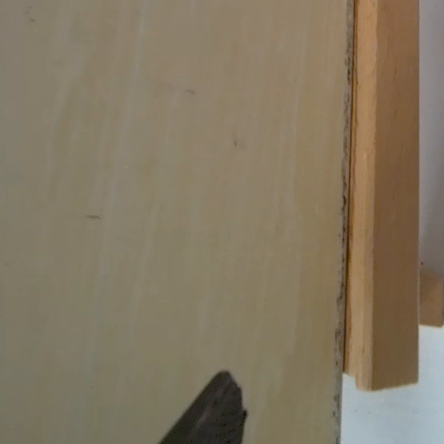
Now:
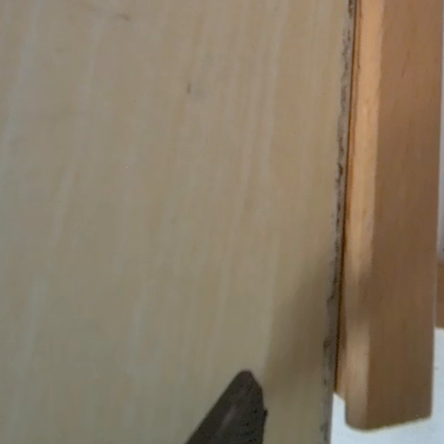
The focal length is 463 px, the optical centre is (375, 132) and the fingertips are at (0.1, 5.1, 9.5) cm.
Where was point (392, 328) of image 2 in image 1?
[387, 317]
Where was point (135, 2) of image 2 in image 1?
[197, 80]
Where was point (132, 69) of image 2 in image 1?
[199, 131]
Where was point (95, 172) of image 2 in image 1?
[176, 207]
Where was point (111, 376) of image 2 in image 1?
[190, 357]
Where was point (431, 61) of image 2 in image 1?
[412, 119]
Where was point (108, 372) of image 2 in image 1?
[187, 353]
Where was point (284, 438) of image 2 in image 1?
[304, 410]
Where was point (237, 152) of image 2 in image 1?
[273, 189]
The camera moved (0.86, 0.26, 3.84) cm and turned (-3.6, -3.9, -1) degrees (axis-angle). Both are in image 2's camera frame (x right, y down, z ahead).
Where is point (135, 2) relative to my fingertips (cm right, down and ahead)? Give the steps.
In image 1: (197, 80)
Lens distortion: small
Without the rotation = (197, 80) rotated by (3.6, 3.9, 1) degrees = (232, 49)
Parallax in x = 232 - 135 = 97 px
Pixels from centre = 232 - 375 = -143 px
Depth = (focal length · move right - pixels from centre · move ahead) / parallax = (463 · 0.86 - (-143) · 3.84) / 97 = (398.18 - (-549.12)) / 97 = 947.3 / 97 = 9.8 cm
Right of the camera ≈ -5.1 cm
Down from the camera ≈ -2.5 cm
Offset = (right, down, depth) - fingertips = (-5.1, -2.5, 9.8) - (0.1, 5.1, 9.5) = (-5.2, -7.6, 0.3) cm
Between the fingers? no
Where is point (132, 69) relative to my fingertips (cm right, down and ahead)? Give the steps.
In image 1: (199, 131)
Lens distortion: small
Without the rotation = (199, 131) rotated by (3.6, 3.9, 1) degrees = (234, 99)
Parallax in x = 234 - 132 = 102 px
Pixels from centre = 234 - 375 = -141 px
Depth = (focal length · move right - pixels from centre · move ahead) / parallax = (463 · 0.86 - (-141) · 3.84) / 102 = (398.18 - (-541.44)) / 102 = 939.62 / 102 = 9.2 cm
Right of the camera = (x - centre x) · depth / focal length = (132 - 375) · 9.2 / 463 = -4.8 cm
Down from the camera = (y - centre y) · depth / focal length = (69 - 132) · 9.2 / 463 = -1.3 cm
Offset = (right, down, depth) - fingertips = (-4.8, -1.3, 9.2) - (0.1, 5.1, 9.5) = (-4.9, -6.4, -0.3) cm
Between the fingers? no
